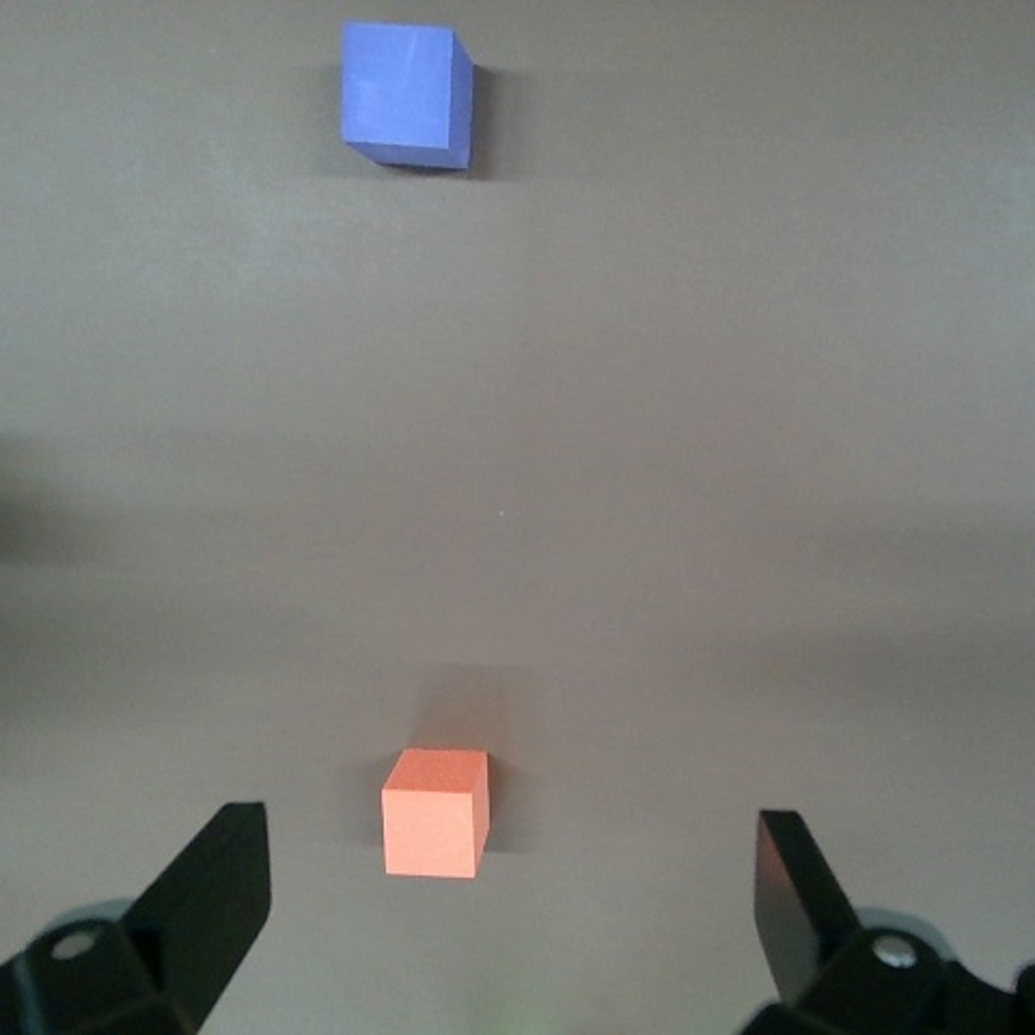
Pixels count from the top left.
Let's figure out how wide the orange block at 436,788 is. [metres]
about 0.071m
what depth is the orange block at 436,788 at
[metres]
about 0.554m
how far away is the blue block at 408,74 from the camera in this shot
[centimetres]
about 44.5cm
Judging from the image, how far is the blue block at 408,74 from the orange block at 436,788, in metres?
about 0.431m
